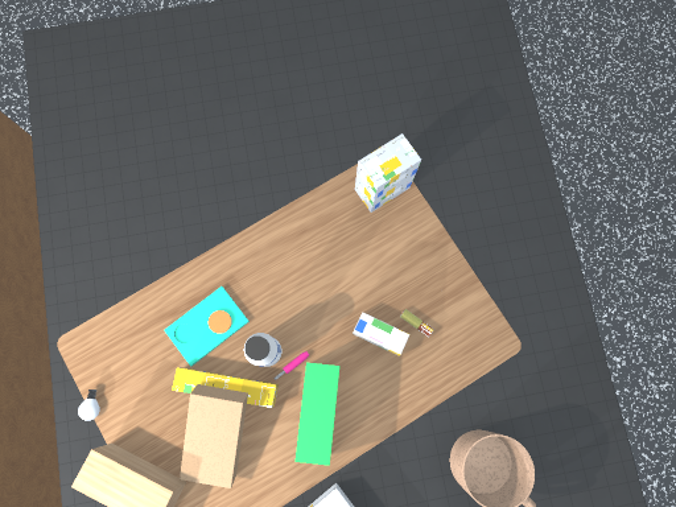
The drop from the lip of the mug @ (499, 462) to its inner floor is 81 mm.
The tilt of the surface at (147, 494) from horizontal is 0 degrees.
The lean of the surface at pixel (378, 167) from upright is 90 degrees.
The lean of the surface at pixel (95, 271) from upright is 90 degrees.
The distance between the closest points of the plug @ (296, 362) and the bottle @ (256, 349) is 12 mm.
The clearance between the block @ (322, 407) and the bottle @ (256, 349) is 41 mm.
